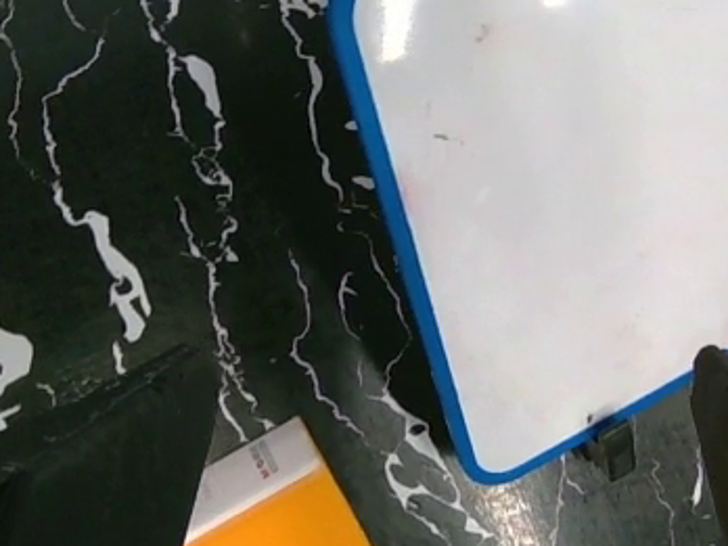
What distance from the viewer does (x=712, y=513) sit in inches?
14.01

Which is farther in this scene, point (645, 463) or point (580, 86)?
point (645, 463)

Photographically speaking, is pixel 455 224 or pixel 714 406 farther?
pixel 455 224

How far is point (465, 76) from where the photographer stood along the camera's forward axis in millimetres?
209

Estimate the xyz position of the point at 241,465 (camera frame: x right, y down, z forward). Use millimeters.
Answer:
(-46, 75, 326)

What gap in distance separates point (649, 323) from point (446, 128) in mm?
124

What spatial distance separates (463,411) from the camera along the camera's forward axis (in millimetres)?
278

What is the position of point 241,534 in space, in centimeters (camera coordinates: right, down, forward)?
(-4.5, 9.9, 31.8)

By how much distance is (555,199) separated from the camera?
243mm

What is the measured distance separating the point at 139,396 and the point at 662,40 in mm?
180

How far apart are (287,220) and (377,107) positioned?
0.139m

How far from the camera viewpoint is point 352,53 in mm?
195

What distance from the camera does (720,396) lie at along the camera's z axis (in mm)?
127

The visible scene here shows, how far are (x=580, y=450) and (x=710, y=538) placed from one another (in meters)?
0.076

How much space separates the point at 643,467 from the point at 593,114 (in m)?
0.190

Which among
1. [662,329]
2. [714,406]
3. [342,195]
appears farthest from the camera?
[342,195]

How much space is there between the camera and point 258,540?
0.320 meters

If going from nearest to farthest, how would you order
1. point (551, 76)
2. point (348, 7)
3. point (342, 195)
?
point (348, 7), point (551, 76), point (342, 195)

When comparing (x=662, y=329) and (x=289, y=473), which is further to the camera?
(x=289, y=473)

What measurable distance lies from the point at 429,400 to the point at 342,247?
73mm

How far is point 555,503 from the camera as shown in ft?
1.140

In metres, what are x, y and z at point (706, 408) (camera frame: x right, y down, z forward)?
(0.059, 0.023, 0.134)

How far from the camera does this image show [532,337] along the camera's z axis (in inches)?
10.66
